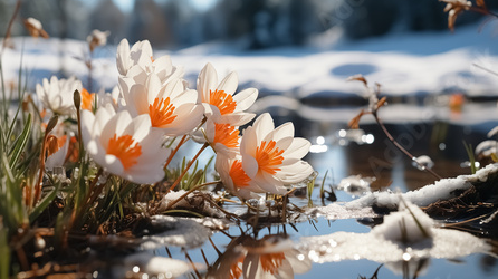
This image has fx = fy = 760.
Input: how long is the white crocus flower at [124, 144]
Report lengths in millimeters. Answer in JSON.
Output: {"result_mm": 57}
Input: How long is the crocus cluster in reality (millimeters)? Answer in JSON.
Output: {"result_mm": 187}
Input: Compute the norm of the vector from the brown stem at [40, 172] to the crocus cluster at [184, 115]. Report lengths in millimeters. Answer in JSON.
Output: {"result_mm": 99}
